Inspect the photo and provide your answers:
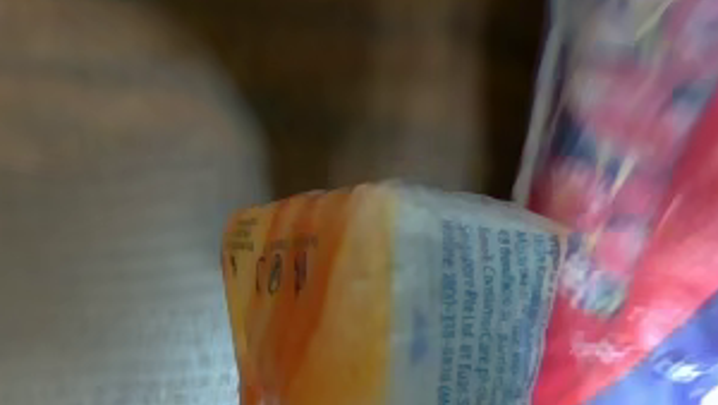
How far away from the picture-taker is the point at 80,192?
0.482 feet

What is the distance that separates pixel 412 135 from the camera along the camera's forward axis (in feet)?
0.49

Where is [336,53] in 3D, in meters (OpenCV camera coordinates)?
(-0.004, -0.027, 0.145)

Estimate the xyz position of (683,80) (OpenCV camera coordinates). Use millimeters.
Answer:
(40, -15, 98)

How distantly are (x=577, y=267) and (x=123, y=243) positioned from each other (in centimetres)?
8.7

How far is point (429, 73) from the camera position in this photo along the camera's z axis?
0.484 ft

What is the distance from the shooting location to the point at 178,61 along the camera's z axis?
0.14 meters

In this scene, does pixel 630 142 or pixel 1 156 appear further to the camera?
pixel 1 156

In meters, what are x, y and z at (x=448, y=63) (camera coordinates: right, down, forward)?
(0.017, -0.025, 0.147)

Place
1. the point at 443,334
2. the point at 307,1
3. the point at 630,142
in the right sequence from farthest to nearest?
the point at 307,1, the point at 630,142, the point at 443,334

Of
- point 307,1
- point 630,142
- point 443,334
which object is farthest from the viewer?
point 307,1

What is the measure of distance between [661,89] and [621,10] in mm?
11

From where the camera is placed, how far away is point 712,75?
0.316 ft

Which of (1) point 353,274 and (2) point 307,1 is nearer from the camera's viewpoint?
(1) point 353,274

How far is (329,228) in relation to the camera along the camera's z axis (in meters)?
0.07

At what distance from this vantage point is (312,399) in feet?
0.23

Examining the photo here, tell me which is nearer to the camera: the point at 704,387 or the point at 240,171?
the point at 704,387

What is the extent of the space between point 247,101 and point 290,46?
0.01 m

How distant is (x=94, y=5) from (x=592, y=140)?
3.45 inches

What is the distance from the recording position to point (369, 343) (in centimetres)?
6.7

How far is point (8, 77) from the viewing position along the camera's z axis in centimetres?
14.0

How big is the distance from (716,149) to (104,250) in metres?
0.11

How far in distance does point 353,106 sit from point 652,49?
62mm
